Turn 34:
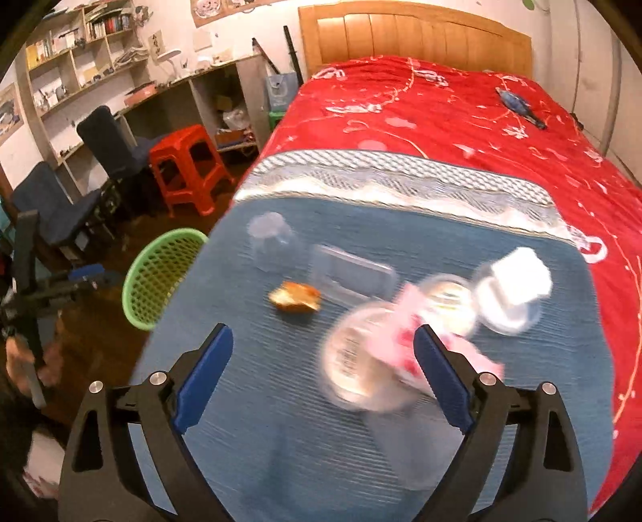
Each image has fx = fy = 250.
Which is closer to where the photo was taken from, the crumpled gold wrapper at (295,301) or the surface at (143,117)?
The closer one is the crumpled gold wrapper at (295,301).

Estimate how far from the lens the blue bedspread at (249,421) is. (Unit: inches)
Roughly 7.0 inches.

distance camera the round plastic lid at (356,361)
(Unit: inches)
That's 7.1 inches.

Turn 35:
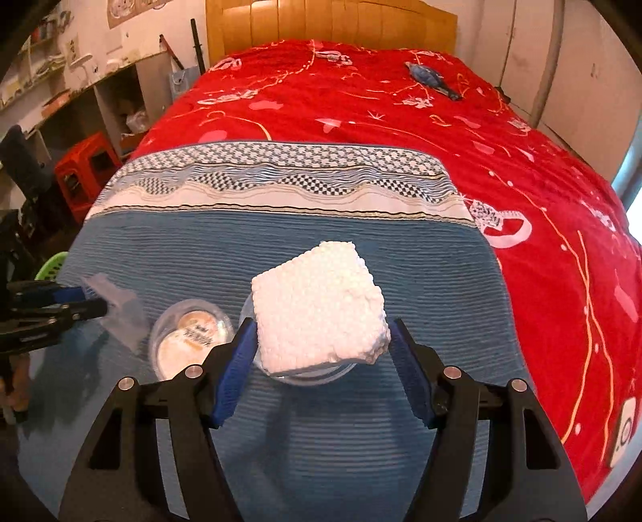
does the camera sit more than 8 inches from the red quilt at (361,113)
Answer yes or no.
Yes.

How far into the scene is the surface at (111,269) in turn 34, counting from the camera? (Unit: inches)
Somewhere near 44.1 inches.

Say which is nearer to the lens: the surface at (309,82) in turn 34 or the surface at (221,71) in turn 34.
The surface at (309,82) in turn 34, it seems.

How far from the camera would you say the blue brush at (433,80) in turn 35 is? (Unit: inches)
31.7 inches or so.

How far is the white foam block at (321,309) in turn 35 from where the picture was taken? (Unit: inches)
4.5 inches.

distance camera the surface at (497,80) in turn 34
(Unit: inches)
Its depth is about 33.8 inches.

